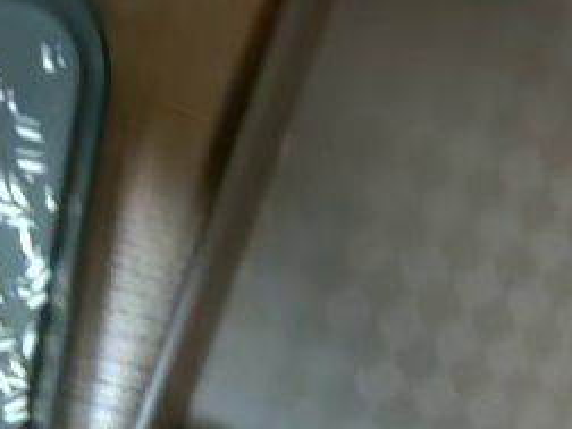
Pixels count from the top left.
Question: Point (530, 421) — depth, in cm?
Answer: 22.1 cm.

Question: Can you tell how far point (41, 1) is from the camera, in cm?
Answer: 18.0 cm from the camera.

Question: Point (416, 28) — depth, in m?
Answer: The depth is 0.196 m.

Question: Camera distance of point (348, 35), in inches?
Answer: Somewhere near 7.6 in.

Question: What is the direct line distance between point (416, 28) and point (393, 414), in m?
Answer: roughly 0.110 m

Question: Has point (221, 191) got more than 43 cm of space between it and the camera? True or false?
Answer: False

